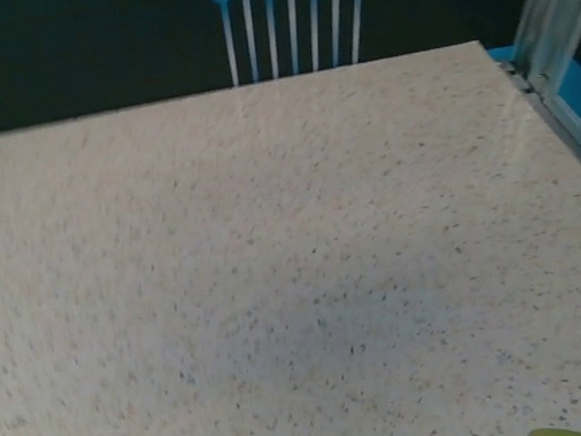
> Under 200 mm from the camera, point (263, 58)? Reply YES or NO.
NO.
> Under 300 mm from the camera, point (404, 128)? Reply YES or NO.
NO.
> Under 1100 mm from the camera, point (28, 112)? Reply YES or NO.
YES.
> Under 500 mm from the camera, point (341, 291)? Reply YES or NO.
YES.
